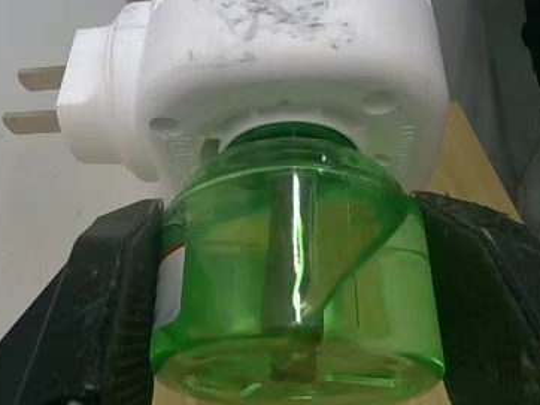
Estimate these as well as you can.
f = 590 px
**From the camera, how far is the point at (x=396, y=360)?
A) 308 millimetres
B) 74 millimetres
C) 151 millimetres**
B)

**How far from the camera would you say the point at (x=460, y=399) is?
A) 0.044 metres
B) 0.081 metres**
B)

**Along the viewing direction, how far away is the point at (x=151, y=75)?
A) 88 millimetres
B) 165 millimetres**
A)

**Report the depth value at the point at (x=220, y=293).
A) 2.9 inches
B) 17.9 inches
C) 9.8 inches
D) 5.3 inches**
A)

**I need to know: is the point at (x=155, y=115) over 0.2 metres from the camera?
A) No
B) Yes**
A)

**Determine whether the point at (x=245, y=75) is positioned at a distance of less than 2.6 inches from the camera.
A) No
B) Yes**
A)

